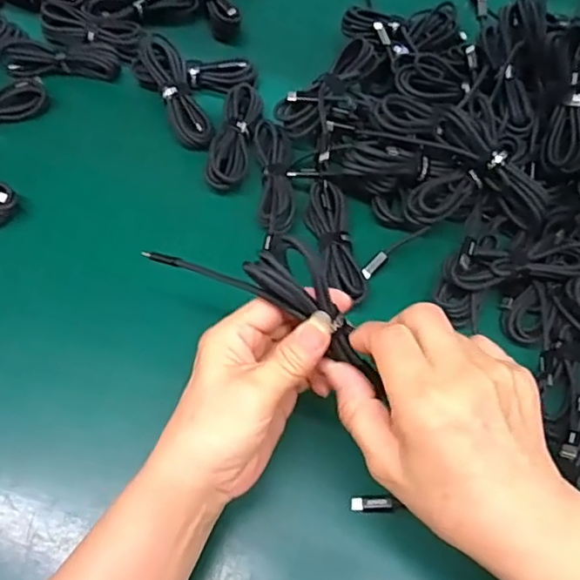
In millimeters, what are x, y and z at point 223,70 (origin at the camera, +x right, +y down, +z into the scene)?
(-61, -202, 527)

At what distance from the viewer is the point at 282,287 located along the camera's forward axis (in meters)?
0.288

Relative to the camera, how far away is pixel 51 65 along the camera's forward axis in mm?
537

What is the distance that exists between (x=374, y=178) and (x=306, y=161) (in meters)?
0.065

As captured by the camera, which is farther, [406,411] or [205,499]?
[205,499]

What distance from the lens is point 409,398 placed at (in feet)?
0.782

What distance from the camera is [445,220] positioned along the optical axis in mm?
449

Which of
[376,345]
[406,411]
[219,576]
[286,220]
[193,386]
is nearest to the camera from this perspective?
[406,411]

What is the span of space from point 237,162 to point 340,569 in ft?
1.040

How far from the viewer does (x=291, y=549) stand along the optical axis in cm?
35.5

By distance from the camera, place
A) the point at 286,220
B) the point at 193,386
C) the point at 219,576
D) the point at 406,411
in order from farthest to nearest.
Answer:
1. the point at 286,220
2. the point at 219,576
3. the point at 193,386
4. the point at 406,411

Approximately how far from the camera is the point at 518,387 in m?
0.256

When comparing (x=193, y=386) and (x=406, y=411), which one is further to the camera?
(x=193, y=386)

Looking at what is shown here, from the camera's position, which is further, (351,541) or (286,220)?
(286,220)

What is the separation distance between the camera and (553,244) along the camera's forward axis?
1.338ft

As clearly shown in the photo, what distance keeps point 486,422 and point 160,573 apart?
17.5 centimetres

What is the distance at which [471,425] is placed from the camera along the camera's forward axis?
0.763ft

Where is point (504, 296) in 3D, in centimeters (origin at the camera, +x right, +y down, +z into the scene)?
(16.2, 0.5, 43.2)

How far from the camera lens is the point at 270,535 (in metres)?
0.357

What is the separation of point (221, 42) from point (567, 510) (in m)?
0.512

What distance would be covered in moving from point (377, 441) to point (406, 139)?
0.920ft

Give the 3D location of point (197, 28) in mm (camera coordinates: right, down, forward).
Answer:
(-94, -264, 578)

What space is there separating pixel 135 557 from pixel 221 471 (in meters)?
0.057
